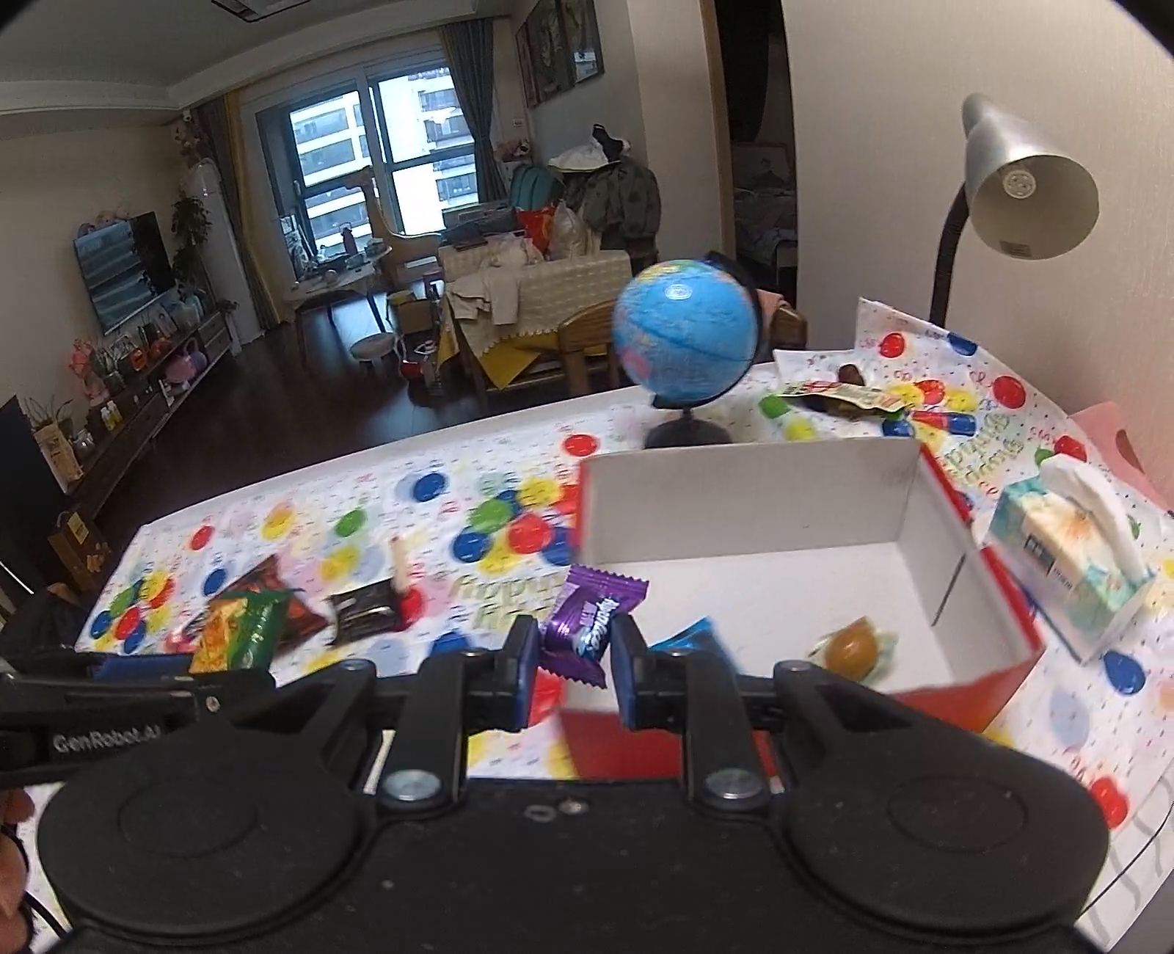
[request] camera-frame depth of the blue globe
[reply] 44.9 centimetres.
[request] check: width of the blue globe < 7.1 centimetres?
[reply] No.
